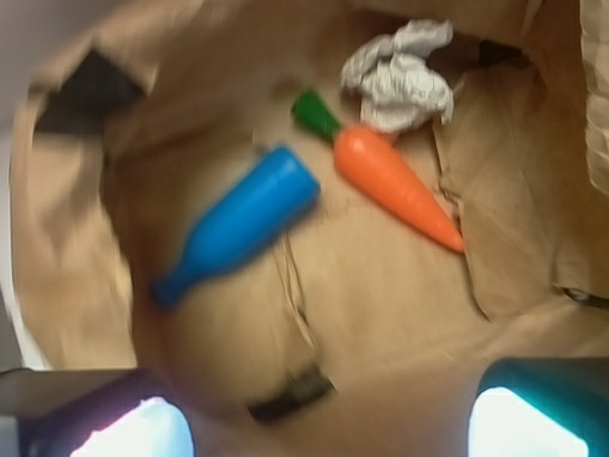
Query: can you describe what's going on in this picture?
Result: a gripper camera is looking down at wrinkled brown paper, with a blue bottle-shaped object and an orange carrot with a green top lying on it. a crumpled white wad sits near the top, and there are a few black patches around the paper. two dark gripper fingers with bright, glowing-looking tips show at the bottom corners.
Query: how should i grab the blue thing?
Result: close the gripper across the narrow width of its thick body, lined up with its diagonal tilt.
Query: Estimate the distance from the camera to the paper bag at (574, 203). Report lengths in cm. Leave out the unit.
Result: 22.2
